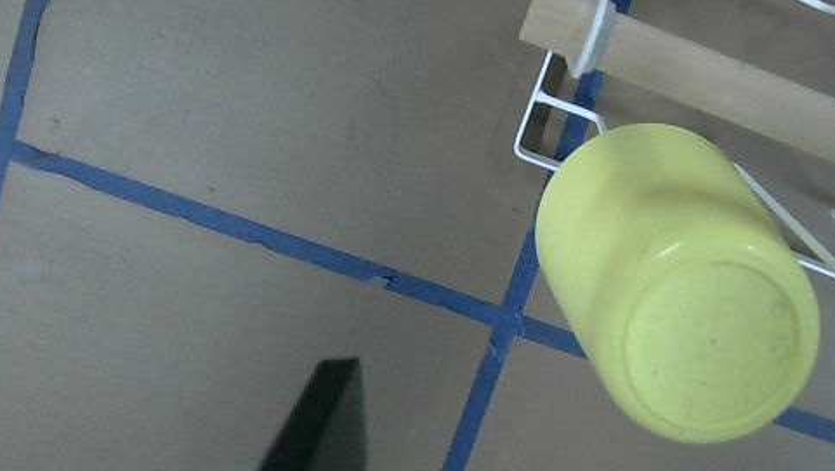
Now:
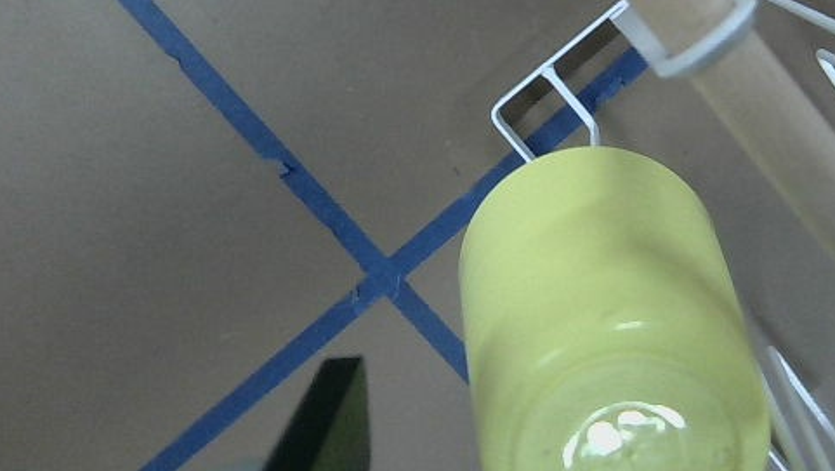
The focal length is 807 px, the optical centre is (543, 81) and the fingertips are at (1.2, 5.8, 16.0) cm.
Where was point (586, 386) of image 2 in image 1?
[655, 309]
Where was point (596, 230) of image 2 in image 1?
[616, 198]
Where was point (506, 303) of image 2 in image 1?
[579, 284]
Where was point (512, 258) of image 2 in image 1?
[570, 250]
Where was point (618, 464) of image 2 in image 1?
[710, 354]
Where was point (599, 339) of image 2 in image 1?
[649, 272]
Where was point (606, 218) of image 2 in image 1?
[621, 185]
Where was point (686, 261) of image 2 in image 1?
[690, 187]
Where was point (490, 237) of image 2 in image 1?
[550, 244]
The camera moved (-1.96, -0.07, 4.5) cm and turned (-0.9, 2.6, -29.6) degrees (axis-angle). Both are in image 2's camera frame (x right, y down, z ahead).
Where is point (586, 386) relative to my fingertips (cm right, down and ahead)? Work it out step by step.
In image 1: (655, 309)
Lens distortion: small
Without the rotation = (655, 309) rotated by (0.9, -2.6, 29.6) degrees = (496, 312)
Shift in x = 496 - 586 = -90 px
Pixels from centre = 496 - 543 = -47 px
Depth = (focal length * move right - pixels from centre * move ahead) / shift = (807 * (-1.96) - (-47) * 4.5) / (-90) = (-1581.72 - (-211.5)) / (-90) = -1370.22 / (-90) = 15.2 cm
Right of the camera = (x - centre x) * depth / focal length = (586 - 543) * 15.2 / 807 = 0.8 cm
Down from the camera = (y - centre y) * depth / focal length = (386 - 81) * 15.2 / 807 = 5.7 cm
Offset = (right, down, depth) - fingertips = (0.8, 5.7, 15.2) - (1.2, 5.8, 16.0) = (-0.4, -0.1, -0.8) cm
Between the fingers? yes
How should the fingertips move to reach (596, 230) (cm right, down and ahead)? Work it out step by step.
In image 1: (616, 198)
Lens distortion: small
Without the rotation = (616, 198) rotated by (0.9, -2.6, 29.6) degrees = (517, 197)
Shift in x = 517 - 596 = -79 px
Pixels from centre = 517 - 543 = -26 px
Depth = (focal length * move right - pixels from centre * move ahead) / shift = (807 * (-1.96) - (-26) * 4.5) / (-79) = (-1581.72 - (-117)) / (-79) = -1464.72 / (-79) = 18.5 cm
Right of the camera = (x - centre x) * depth / focal length = (596 - 543) * 18.5 / 807 = 1.2 cm
Down from the camera = (y - centre y) * depth / focal length = (230 - 81) * 18.5 / 807 = 3.4 cm
Offset = (right, down, depth) - fingertips = (1.2, 3.4, 18.5) - (1.2, 5.8, 16.0) = (0.0, -2.4, 2.5) cm
Between the fingers? no
